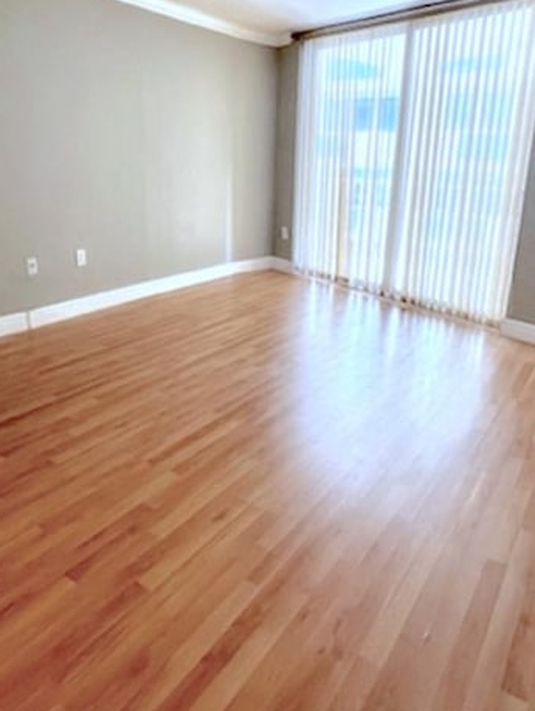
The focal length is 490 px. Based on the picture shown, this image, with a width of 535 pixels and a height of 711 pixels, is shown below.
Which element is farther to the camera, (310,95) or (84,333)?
(310,95)

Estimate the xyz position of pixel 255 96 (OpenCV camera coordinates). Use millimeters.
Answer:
(-123, -2571, 4587)

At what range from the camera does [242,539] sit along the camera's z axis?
174cm

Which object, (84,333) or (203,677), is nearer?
(203,677)

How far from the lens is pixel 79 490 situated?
1.93m

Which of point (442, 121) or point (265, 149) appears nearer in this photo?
point (442, 121)

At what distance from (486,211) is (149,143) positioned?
267cm

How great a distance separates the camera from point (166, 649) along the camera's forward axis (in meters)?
1.39

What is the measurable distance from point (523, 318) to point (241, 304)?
2.14 m

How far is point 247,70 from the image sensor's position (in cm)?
443

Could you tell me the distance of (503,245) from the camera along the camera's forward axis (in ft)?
11.4

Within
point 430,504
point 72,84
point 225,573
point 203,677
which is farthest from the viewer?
point 72,84

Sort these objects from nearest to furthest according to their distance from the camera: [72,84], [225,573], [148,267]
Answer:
[225,573] < [72,84] < [148,267]

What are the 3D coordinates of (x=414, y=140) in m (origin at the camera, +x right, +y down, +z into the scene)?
(1.16, -1.72, 3.73)

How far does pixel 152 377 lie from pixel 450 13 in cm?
330

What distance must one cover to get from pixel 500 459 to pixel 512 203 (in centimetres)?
201

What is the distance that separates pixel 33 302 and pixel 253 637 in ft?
9.36

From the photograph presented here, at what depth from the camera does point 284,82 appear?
15.3ft

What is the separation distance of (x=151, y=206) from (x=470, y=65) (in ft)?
8.76

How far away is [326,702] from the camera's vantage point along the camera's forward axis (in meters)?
1.29

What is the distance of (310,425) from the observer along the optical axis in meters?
2.42

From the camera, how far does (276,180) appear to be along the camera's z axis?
507 centimetres

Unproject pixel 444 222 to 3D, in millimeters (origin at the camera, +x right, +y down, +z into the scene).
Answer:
(1373, -1061, 3747)
